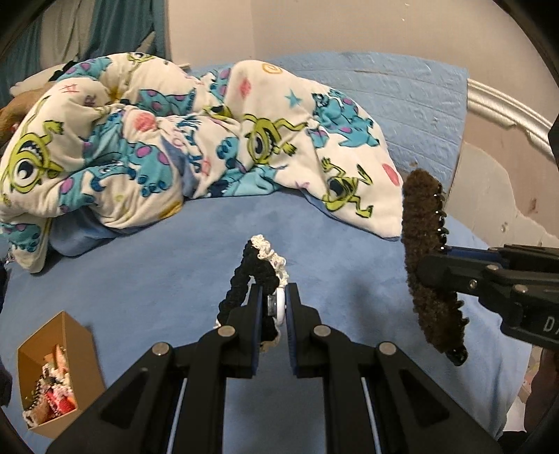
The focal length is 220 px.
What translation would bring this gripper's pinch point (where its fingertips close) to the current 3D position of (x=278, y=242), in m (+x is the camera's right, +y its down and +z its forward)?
(0.010, -0.019, 0.262)

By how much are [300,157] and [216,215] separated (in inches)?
10.02

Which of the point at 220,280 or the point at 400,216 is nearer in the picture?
the point at 220,280

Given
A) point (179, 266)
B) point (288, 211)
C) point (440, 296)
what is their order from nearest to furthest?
point (440, 296) < point (179, 266) < point (288, 211)

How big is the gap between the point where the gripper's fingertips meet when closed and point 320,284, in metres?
0.203

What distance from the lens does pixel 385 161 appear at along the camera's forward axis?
1.403ft

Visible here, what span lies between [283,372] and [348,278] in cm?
17.1

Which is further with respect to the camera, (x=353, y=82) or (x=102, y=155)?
(x=353, y=82)

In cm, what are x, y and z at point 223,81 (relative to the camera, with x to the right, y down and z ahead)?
(-15.7, -47.5, 53.6)

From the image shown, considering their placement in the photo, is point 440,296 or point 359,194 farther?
point 359,194

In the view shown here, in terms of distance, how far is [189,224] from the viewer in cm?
47.0

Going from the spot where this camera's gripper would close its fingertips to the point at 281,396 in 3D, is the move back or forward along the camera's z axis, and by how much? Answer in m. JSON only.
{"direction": "forward", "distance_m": 0.067}

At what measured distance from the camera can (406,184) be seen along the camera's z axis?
0.125 m

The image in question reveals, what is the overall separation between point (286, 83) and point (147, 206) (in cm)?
49.9

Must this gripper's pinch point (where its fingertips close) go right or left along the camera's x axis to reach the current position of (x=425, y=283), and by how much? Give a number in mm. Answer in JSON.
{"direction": "right", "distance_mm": 88}

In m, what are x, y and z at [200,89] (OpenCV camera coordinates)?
(-0.231, -0.455, 0.536)

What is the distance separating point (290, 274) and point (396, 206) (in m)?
0.250

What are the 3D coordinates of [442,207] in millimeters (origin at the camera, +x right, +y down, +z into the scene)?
(112, -18, 110)

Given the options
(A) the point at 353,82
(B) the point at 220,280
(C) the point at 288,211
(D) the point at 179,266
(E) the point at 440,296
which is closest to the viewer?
(E) the point at 440,296

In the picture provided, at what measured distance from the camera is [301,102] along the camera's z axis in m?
0.534

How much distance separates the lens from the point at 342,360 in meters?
0.062

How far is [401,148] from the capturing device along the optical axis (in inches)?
22.45

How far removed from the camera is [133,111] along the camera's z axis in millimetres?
427

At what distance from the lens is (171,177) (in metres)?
0.474

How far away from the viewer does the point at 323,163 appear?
1.439 ft

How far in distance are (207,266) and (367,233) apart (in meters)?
0.301

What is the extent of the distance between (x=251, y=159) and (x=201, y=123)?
0.613ft
